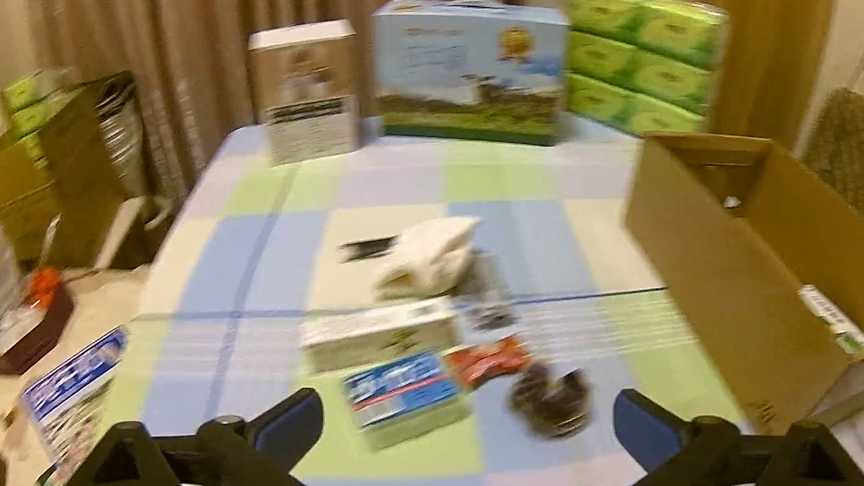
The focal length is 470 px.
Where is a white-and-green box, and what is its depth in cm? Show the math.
Location: (383, 337)
Edges: (300, 349), (458, 317)
Size in the image = sqrt((458 - 300)^2 + (349 - 317)^2) = 161 px
True size ≈ 13.5 cm
Depth = focal length * true size / size in the image = 470 * 13.5 / 161 = 39.4 cm
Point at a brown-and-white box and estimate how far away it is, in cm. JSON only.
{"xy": [308, 92], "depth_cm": 58.0}
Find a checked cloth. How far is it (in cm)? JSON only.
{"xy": [532, 197], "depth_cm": 59.7}
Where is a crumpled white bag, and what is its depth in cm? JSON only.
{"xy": [429, 256], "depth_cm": 42.3}
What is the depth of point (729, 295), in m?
0.369
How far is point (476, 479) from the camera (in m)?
0.317
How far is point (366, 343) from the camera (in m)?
0.377
